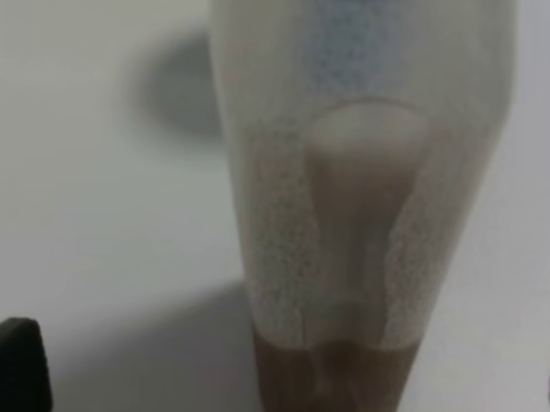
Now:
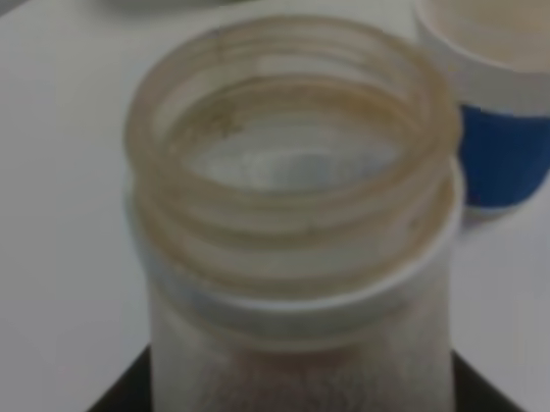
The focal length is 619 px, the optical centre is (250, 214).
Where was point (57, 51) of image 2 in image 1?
out of view
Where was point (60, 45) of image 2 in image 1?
out of view
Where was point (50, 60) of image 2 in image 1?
out of view
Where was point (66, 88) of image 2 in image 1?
out of view
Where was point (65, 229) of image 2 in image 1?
out of view
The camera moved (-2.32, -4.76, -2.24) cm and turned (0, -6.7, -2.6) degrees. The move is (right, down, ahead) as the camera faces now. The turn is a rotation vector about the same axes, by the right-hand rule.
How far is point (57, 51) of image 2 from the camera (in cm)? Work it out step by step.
In image 1: out of view, so can't triangulate
Depth by eye ≈ 35.8 cm
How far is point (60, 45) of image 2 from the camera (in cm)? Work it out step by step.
In image 1: out of view, so can't triangulate
Depth by eye ≈ 36.3 cm
